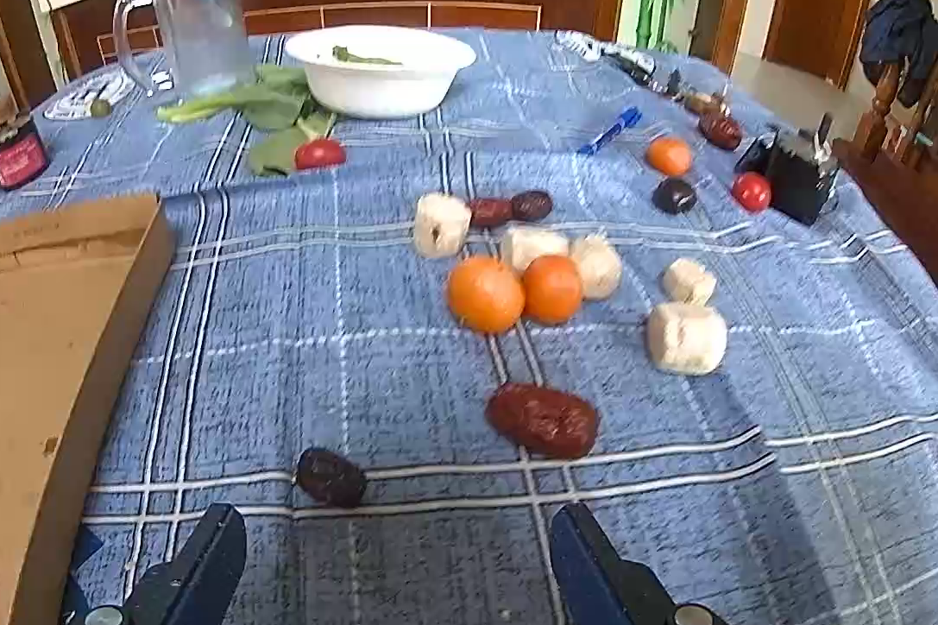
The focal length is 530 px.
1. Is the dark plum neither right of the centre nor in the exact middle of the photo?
no
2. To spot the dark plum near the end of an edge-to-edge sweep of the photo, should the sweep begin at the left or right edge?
left
